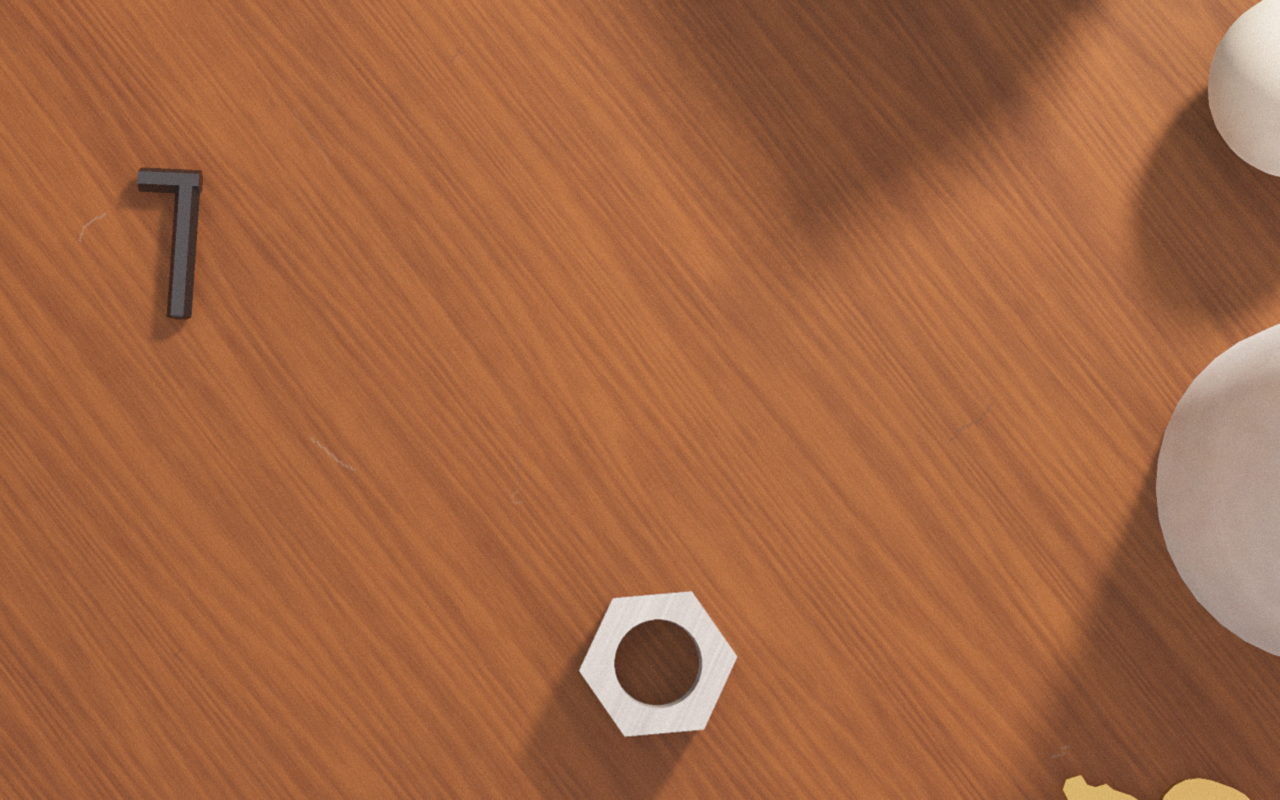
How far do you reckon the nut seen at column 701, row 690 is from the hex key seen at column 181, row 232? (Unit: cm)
16.7
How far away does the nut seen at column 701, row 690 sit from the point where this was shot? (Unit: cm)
48.5
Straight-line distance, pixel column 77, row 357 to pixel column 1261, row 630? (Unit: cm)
29.0
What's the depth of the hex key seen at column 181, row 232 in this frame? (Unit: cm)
50.6
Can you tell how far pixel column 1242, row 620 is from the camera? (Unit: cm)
48.6
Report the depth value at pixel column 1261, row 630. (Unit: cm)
48.2
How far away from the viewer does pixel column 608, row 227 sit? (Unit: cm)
51.4
